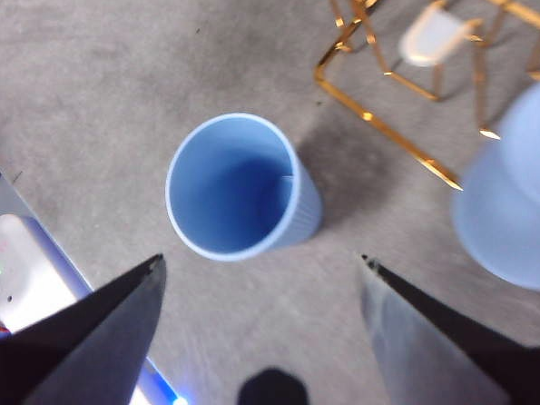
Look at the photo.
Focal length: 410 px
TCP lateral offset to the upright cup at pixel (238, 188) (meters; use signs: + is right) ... -0.021
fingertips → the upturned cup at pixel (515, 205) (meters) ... 0.103
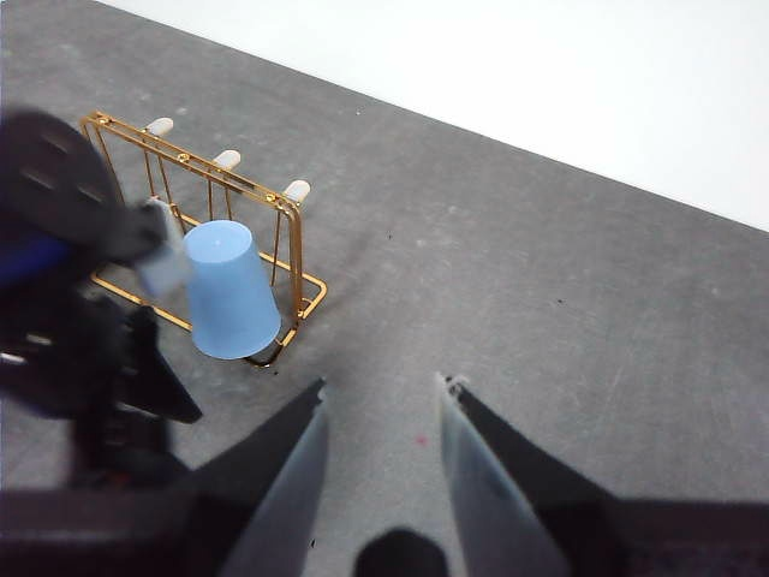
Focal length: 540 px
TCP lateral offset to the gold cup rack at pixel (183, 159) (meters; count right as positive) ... -0.180
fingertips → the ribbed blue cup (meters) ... 0.344
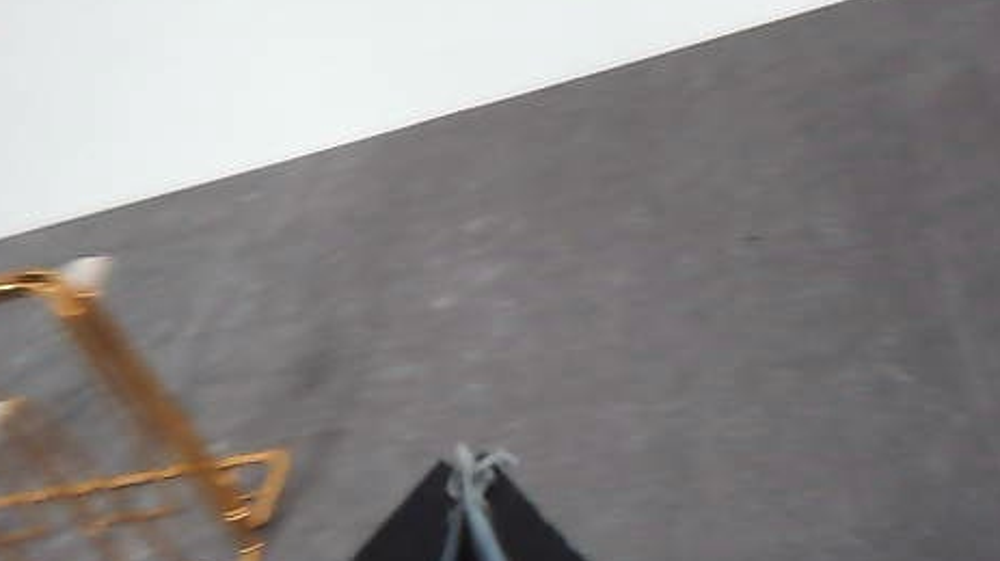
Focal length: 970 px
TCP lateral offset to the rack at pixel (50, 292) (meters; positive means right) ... -0.162
